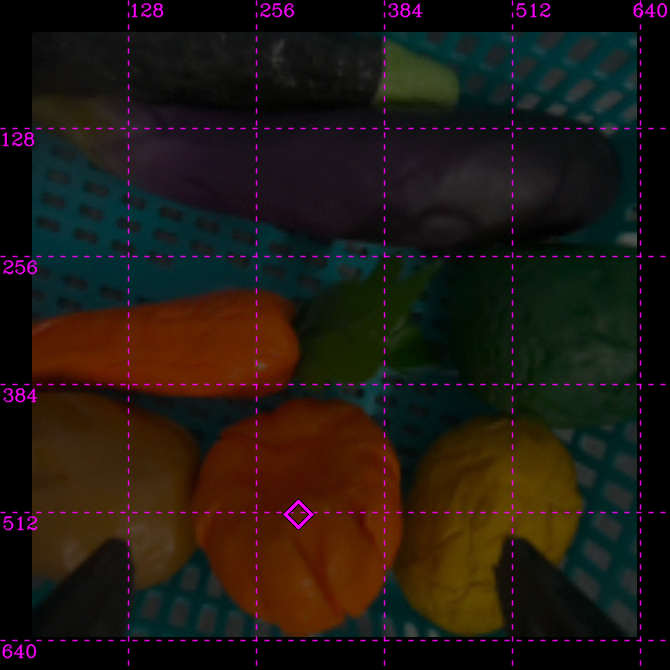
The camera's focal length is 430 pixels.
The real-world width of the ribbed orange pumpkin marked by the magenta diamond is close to 63 mm.
